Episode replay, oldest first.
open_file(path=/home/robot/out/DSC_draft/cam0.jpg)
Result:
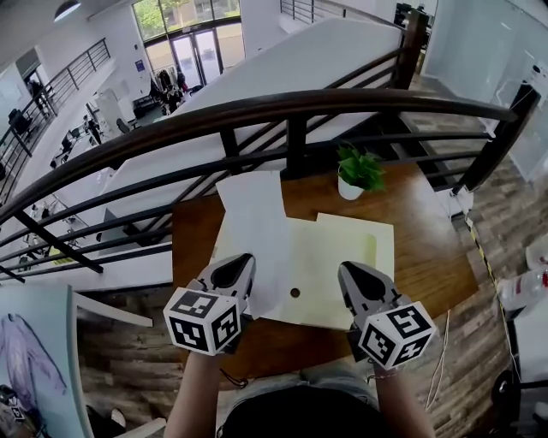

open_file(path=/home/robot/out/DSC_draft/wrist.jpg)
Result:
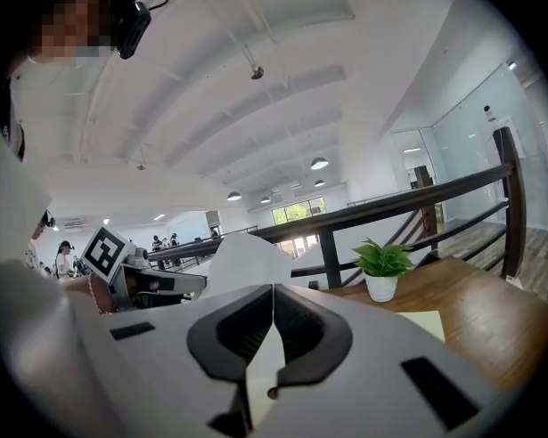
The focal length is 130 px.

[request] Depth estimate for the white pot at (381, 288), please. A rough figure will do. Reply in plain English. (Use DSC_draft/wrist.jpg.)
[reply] Maybe 0.3 m.
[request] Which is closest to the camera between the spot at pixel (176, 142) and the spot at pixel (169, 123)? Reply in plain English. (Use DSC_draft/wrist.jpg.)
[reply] It looks like the spot at pixel (169, 123) is nearer.
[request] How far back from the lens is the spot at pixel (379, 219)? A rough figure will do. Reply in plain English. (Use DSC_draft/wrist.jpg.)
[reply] It's about 0.4 m away.
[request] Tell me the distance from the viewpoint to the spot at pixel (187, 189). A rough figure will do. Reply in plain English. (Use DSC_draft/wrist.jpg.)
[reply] Estimated at 4.4 m.
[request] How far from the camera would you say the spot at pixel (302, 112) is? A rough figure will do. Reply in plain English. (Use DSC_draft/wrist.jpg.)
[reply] Approximately 3.0 m.
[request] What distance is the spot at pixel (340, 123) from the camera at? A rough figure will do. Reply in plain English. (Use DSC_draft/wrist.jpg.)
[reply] Looks like 3.4 m.
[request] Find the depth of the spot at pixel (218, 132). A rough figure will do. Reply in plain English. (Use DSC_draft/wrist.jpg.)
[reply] Estimated at 3.1 m.
